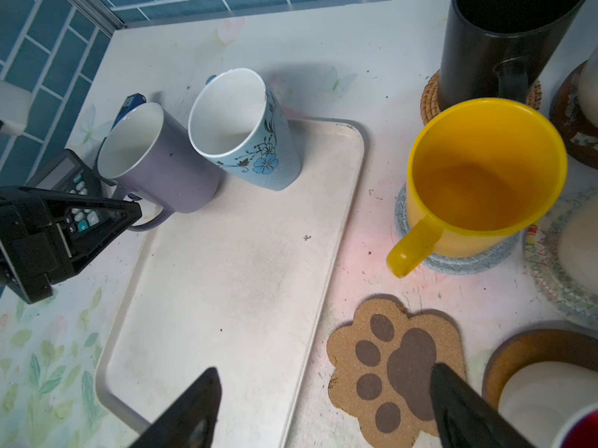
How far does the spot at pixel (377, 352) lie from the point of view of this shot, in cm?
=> The spot at pixel (377, 352) sits about 22.4 centimetres away.
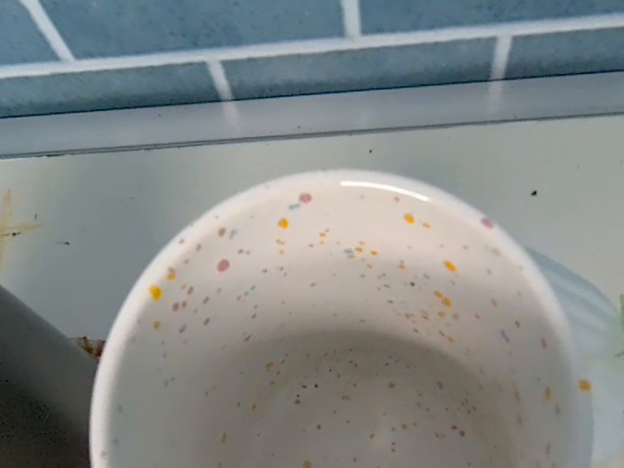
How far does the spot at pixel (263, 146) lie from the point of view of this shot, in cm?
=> The spot at pixel (263, 146) sits about 27.4 centimetres away.
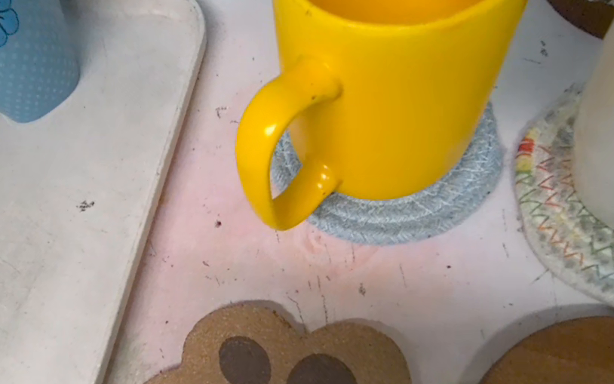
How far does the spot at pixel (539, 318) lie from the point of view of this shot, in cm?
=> The spot at pixel (539, 318) sits about 21.8 centimetres away.
